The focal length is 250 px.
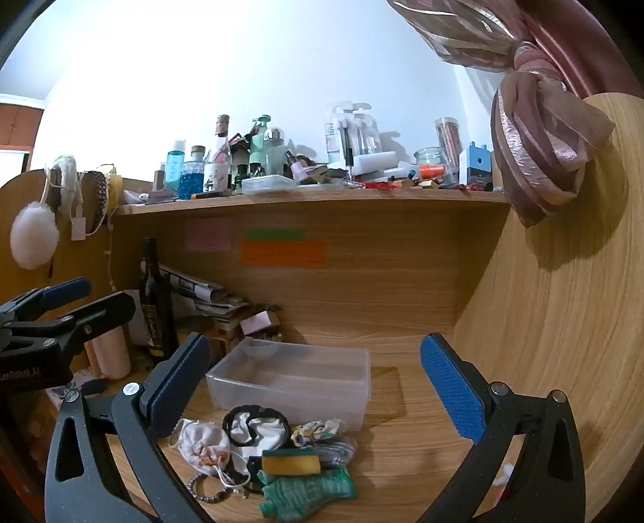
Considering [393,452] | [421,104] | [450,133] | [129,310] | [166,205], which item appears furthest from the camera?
[421,104]

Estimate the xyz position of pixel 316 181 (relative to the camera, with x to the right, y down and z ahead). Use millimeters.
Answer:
(1, -120, 338)

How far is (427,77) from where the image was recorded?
0.46m

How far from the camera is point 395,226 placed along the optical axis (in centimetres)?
53.0

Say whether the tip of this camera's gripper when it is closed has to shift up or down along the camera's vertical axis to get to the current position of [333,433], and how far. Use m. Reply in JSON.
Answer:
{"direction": "down", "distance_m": 0.175}

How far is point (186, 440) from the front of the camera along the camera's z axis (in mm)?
233

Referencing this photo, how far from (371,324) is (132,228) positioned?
640 millimetres

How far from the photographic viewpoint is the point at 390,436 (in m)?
0.30

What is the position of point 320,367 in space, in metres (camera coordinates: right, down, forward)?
(0.008, 0.208, 0.476)

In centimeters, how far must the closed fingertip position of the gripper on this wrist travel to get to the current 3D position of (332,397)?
23.7

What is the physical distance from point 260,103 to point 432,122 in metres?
0.44

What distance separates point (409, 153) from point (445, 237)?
214 mm

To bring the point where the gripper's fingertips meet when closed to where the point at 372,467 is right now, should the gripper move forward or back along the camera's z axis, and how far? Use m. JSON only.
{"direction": "forward", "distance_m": 0.115}

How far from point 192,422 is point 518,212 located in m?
0.49

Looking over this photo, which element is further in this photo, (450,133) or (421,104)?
(421,104)

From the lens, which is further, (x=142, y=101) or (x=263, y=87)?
(x=142, y=101)

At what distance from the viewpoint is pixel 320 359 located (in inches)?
18.65

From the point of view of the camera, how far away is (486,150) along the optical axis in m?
0.32

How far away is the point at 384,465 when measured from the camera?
245mm

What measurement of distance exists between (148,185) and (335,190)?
1.735ft

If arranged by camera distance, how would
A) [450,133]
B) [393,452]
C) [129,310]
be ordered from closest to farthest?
[129,310], [393,452], [450,133]

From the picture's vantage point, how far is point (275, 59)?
51.5 cm

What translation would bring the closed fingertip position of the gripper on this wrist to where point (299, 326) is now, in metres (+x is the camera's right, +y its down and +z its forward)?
(-0.043, 0.112, 0.472)

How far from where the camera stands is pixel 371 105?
0.51 metres

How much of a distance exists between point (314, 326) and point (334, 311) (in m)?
0.06

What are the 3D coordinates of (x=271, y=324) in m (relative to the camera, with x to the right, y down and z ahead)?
(-0.102, 0.133, 0.545)

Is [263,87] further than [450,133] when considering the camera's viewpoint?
Yes
